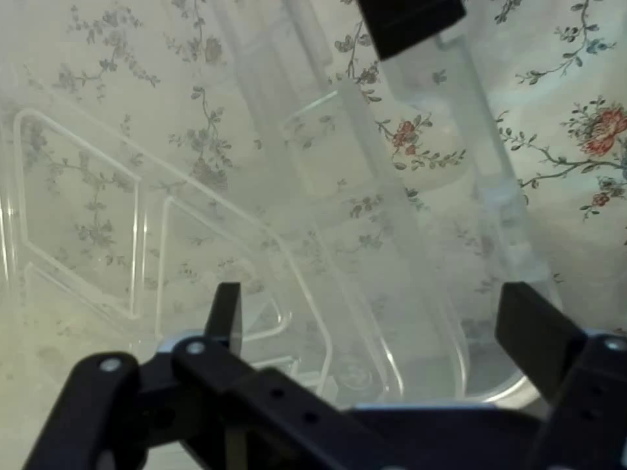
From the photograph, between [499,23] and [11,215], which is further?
[11,215]

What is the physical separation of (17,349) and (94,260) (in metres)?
0.244

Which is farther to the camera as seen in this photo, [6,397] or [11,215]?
[6,397]

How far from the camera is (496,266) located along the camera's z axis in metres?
0.427

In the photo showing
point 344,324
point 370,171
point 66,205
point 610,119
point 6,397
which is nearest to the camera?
point 610,119

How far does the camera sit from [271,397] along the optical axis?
0.089 meters

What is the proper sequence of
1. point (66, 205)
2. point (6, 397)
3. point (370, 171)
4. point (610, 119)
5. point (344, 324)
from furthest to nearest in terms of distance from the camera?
point (6, 397)
point (66, 205)
point (344, 324)
point (370, 171)
point (610, 119)

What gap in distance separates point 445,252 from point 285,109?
19.9cm

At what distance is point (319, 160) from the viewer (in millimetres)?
460

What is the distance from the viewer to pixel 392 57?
0.142m

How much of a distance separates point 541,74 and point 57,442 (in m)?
0.392

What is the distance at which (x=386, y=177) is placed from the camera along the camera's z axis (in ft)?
1.449

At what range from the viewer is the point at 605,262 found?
1.276ft

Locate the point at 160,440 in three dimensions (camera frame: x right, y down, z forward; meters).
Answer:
(-0.036, 0.049, 0.110)

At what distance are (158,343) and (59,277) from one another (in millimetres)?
166

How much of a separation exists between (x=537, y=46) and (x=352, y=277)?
250 millimetres

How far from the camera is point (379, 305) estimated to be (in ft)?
1.582

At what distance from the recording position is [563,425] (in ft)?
0.269

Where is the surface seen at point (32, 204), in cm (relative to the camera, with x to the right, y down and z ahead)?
(-36.4, -3.9, 59.9)

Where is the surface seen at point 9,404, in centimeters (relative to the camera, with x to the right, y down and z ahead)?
(-49.7, 27.8, 75.2)

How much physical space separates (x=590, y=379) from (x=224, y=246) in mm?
456

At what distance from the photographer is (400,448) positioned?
0.079 m
